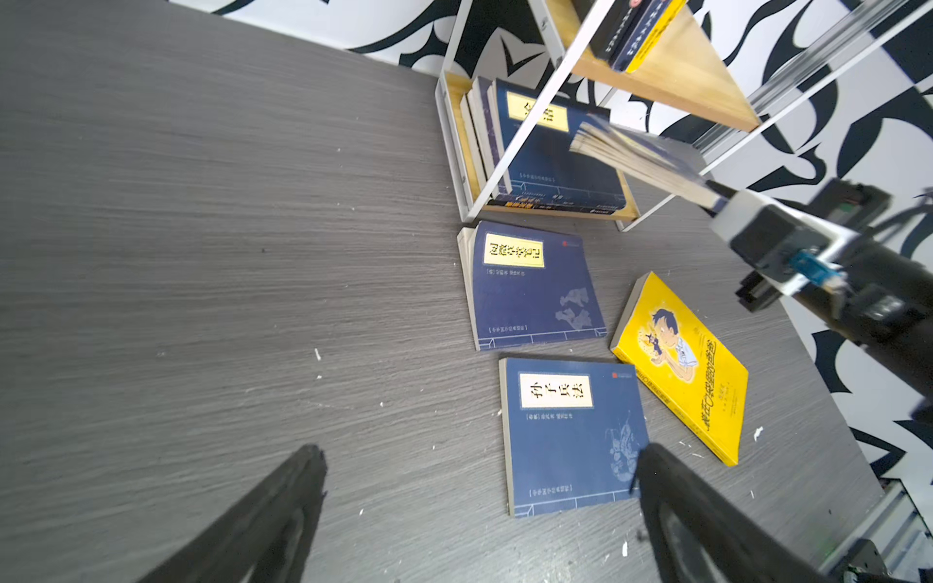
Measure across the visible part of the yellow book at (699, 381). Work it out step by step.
True size ≈ 21.7 cm
Endpoints: (626, 304), (741, 425)
Size in pixels = sqrt((741 - 626)^2 + (425 - 304)^2) = 167 px
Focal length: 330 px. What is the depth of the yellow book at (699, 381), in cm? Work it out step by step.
Depth = focal length * true size / size in pixels = 330 * 21.7 / 167 = 42.9 cm
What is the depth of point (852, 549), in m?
0.461
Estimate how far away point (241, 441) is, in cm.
23.4
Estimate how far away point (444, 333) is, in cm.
33.5
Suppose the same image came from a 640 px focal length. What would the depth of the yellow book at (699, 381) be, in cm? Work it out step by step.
Depth = focal length * true size / size in pixels = 640 * 21.7 / 167 = 83.2 cm
